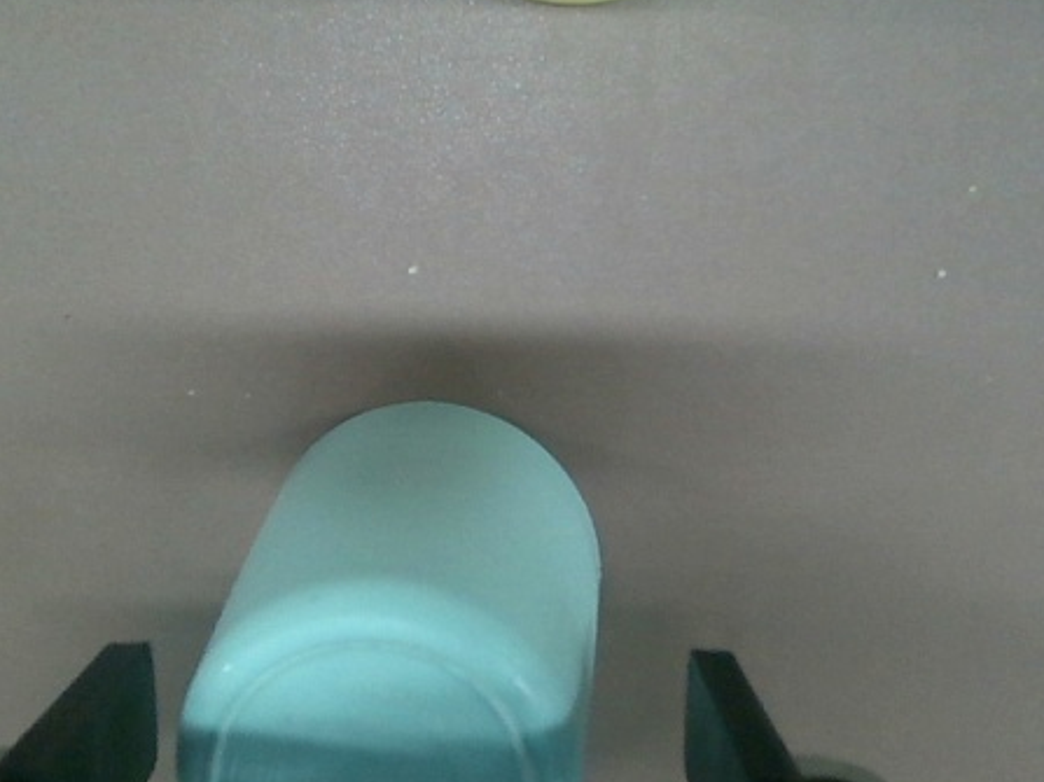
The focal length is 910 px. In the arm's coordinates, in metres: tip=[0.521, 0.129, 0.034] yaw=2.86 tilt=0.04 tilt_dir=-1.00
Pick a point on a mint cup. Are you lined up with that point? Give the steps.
Mint cup: at (381, 736)
Where the gripper would land: (429, 673)
Gap right in the picture ≈ -0.003 m
Gap up in the picture ≈ 0.013 m, ignoring height (the point only appears below the landing spot because of the viewpoint)
Picture right, in the arm's axes = (cos(yaw), sin(yaw)) = (cos(2.86), sin(2.86)) = (-0.961, 0.278)
Picture up, in the arm's axes = (-sin(yaw), cos(yaw)) = (-0.278, -0.961)
Move = gap right × picture right + gap up × picture up = -0.003 × (-0.961, 0.278) + 0.013 × (-0.278, -0.961) = (-0.001, -0.013) m
Goal = tip + move = (0.521, 0.129) + (-0.001, -0.013) = (0.520, 0.116) m
Distance to move = √((-0.001)² + (-0.013)²) = 0.013 m
Lined up (within 0.02 m)? 0.013 < 0.02, so yes
